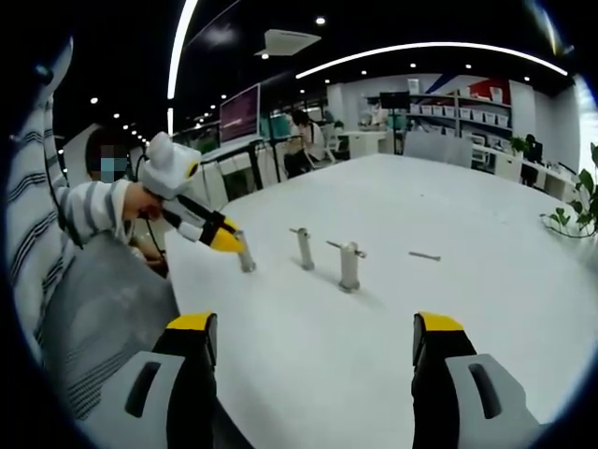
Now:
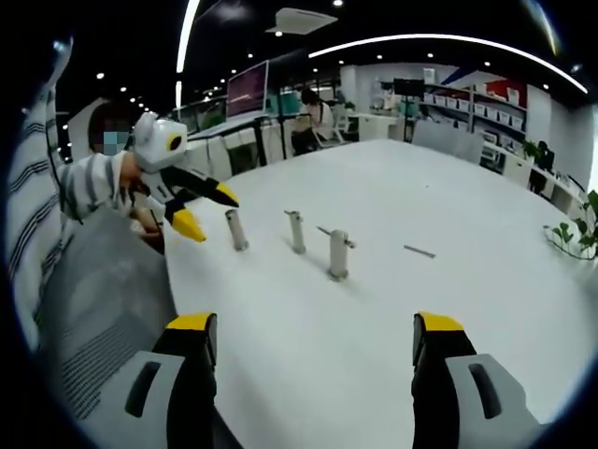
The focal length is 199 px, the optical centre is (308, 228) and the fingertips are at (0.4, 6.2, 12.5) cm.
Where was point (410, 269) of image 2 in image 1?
[417, 274]
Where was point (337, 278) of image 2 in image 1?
[349, 289]
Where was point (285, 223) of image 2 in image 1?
[293, 241]
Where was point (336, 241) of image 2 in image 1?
[347, 253]
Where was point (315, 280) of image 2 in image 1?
[326, 293]
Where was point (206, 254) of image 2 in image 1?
[214, 277]
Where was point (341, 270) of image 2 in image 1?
[353, 282]
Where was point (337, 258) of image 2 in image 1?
[348, 270]
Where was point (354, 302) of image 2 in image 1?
[366, 312]
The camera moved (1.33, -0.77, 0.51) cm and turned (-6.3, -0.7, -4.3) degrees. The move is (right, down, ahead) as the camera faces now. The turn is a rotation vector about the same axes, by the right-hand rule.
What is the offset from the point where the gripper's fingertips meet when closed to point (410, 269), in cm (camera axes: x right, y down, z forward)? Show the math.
Same point in image 1: (417, 274)
Lens distortion: too large to triangulate
Estimated depth ~ 24.0 cm
Right of the camera ~ 13.8 cm
Down from the camera ~ 5.5 cm
From the fingertips = (right, down, depth) - fingertips = (13.8, 5.5, 24.0) - (0.4, 6.2, 12.5) = (13.4, -0.7, 11.5) cm
Would closing now pinch that exact spot? no
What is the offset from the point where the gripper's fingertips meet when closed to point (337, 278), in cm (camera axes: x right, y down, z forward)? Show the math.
Same point in image 1: (349, 289)
Lens distortion: small
Without the rotation = (349, 289) rotated by (6.3, 0.7, 4.3) degrees = (347, 269)
Parallax in x = 347 - 337 = 10 px
Pixels from centre = 347 - 308 = 39 px
Depth = (focal length * move right - pixels from centre * move ahead) / parallax = (199 * 1.33 - 39 * 0.51) / 10 = (264.67 - 19.89) / 10 = 244.78 / 10 = 24.5 cm
Right of the camera ~ 3.7 cm
Down from the camera ~ 6.3 cm
From the fingertips = (right, down, depth) - fingertips = (3.7, 6.3, 24.5) - (0.4, 6.2, 12.5) = (3.3, 0.1, 12.0) cm
Would closing now pinch that exact spot? no
